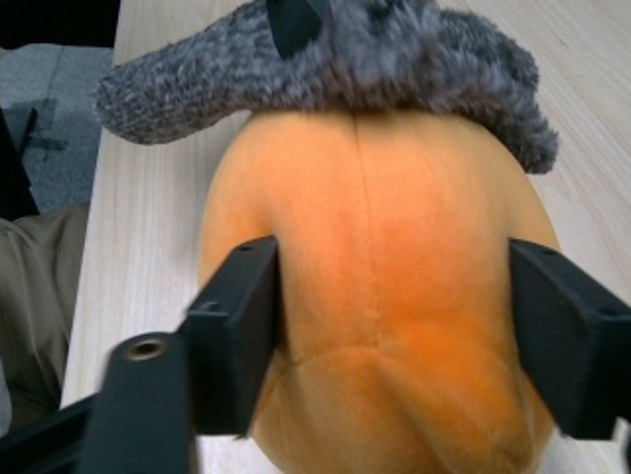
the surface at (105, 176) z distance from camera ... 248 mm
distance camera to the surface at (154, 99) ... 144 mm
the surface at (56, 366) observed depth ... 296 mm
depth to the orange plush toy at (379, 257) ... 79 mm
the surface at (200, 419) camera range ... 71 mm
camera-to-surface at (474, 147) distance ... 96 mm
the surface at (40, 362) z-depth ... 294 mm
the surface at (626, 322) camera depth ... 62 mm
